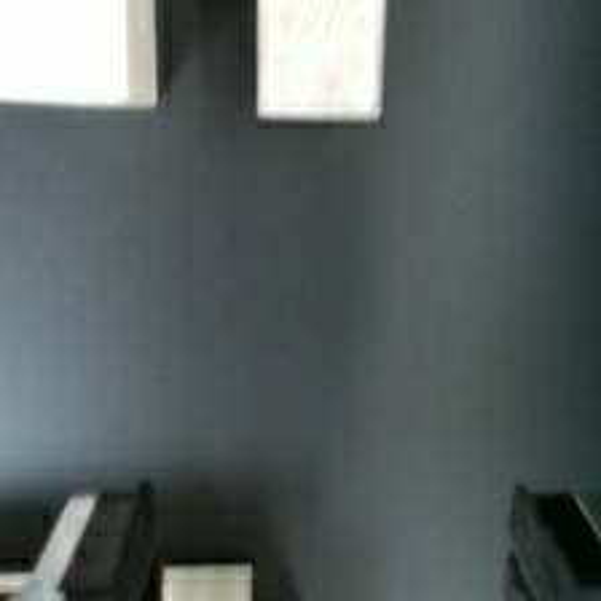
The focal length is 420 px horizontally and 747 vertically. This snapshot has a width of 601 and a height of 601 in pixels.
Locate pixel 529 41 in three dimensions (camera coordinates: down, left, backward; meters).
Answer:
(-0.047, -0.073, -0.138)

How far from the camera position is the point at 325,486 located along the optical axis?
150 mm

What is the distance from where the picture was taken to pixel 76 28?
3.75 inches

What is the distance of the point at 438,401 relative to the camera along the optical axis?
15.1cm

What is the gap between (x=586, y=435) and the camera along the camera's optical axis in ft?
0.522

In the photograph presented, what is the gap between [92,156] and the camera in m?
0.128

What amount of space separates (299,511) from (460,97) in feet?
0.313

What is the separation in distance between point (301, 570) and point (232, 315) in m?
0.058

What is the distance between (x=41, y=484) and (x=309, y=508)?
0.089 meters

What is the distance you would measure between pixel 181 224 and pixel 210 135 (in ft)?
0.060

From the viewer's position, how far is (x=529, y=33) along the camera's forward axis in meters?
0.138

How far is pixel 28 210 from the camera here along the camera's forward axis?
0.419 feet

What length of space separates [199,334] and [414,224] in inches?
2.91

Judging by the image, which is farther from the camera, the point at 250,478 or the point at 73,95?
the point at 250,478

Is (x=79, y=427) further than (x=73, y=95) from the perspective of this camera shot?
Yes

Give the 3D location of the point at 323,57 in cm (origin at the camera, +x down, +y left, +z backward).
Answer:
(-3.3, -0.5, -10.3)

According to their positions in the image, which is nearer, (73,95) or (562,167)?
(73,95)

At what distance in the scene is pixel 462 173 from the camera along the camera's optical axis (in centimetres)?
14.1

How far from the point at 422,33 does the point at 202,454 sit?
0.105m

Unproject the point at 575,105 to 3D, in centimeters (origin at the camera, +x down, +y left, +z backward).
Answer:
(-3.6, -9.1, -14.3)

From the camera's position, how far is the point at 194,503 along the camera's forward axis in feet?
0.475
